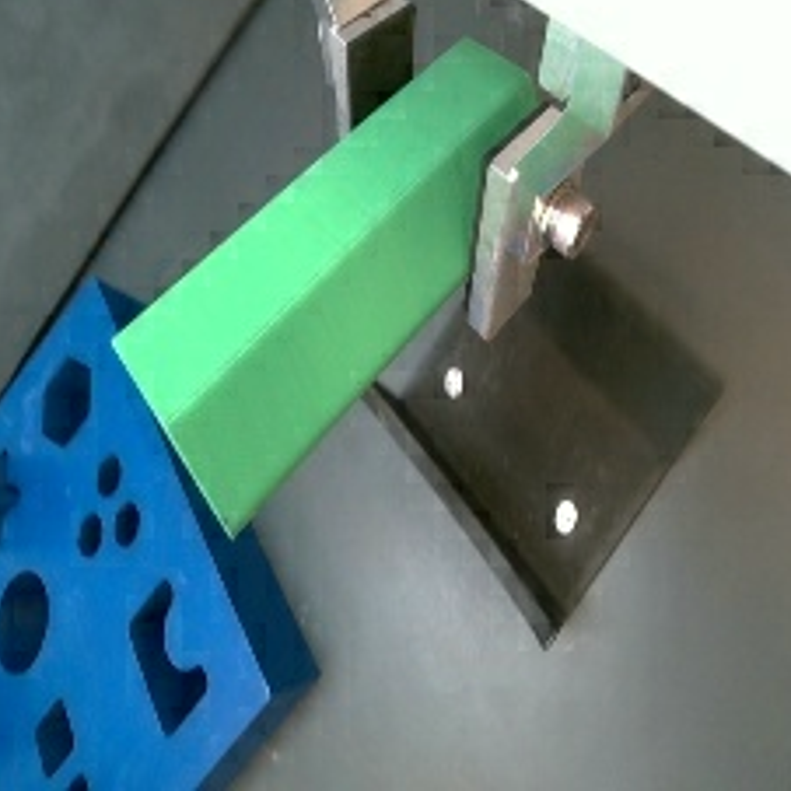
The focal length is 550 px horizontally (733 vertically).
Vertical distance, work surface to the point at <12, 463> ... 4.9 centimeters
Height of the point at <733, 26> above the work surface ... 23.0 centimeters
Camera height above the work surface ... 28.9 centimeters
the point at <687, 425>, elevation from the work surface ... 1.9 centimeters
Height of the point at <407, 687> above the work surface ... 0.0 centimeters
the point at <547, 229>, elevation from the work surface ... 17.0 centimeters
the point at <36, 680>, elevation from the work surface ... 4.9 centimeters
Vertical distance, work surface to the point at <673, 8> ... 22.9 centimeters
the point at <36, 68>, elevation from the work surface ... 7.1 centimeters
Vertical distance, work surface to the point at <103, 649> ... 4.9 centimeters
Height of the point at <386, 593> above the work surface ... 0.0 centimeters
